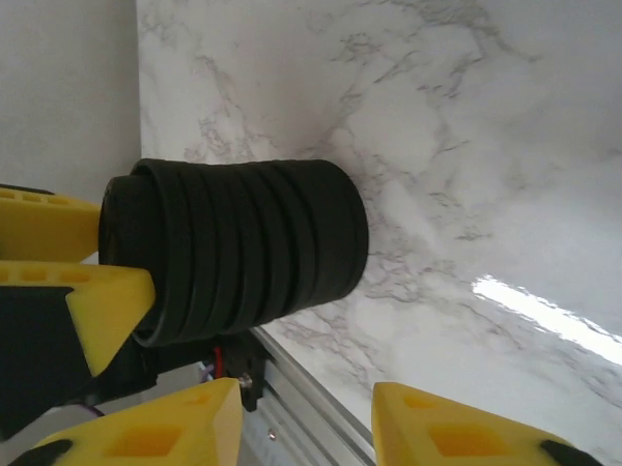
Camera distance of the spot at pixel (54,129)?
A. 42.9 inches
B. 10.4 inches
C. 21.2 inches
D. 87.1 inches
C
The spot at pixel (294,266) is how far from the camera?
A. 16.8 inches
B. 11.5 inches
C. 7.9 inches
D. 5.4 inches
C
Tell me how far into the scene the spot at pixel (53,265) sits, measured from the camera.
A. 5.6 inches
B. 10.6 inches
A
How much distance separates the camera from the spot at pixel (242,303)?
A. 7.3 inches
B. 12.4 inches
A
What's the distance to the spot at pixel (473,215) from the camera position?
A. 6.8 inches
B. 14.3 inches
A
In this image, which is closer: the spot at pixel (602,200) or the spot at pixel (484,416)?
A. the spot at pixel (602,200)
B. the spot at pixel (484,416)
B
